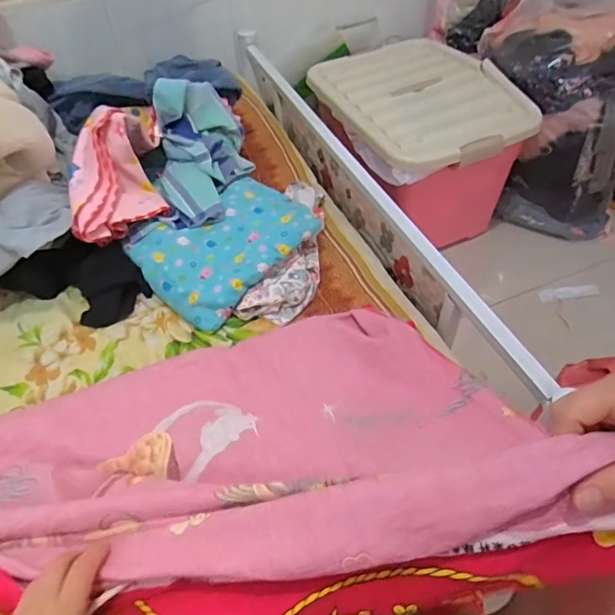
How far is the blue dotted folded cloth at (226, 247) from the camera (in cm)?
83.0
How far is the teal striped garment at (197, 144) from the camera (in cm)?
92.3
